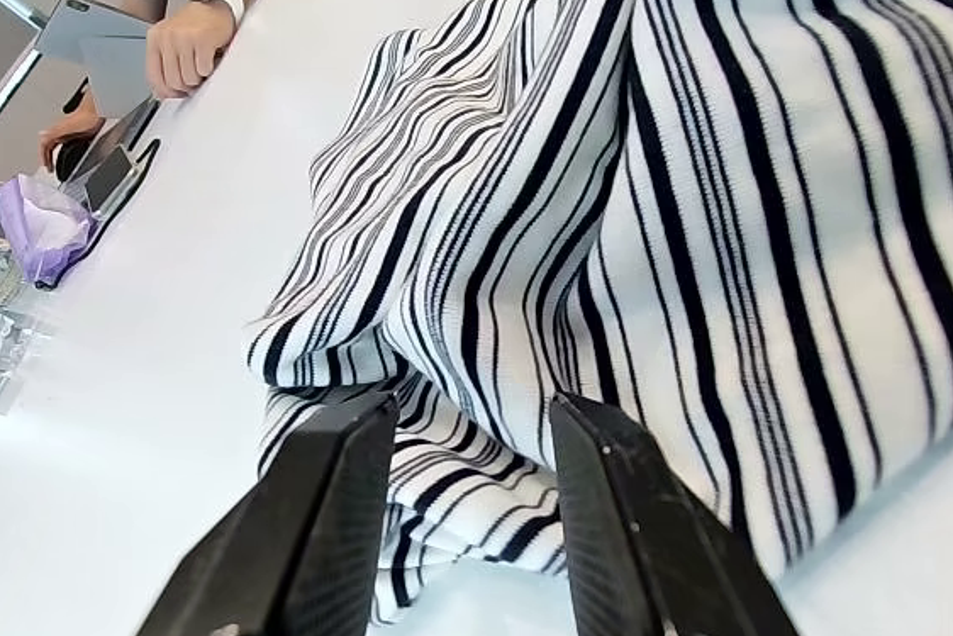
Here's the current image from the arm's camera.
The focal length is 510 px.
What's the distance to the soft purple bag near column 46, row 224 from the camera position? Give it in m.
Approximately 0.571 meters
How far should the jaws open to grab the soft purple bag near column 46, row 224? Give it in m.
Approximately 0.091 meters
